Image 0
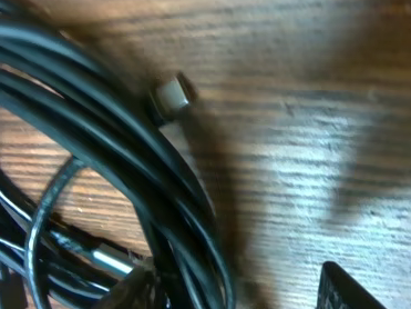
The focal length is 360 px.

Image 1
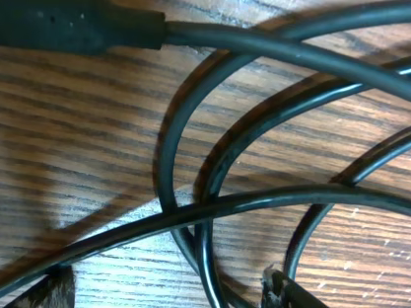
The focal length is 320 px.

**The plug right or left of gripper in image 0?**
Left

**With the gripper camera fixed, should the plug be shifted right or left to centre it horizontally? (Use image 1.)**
Right

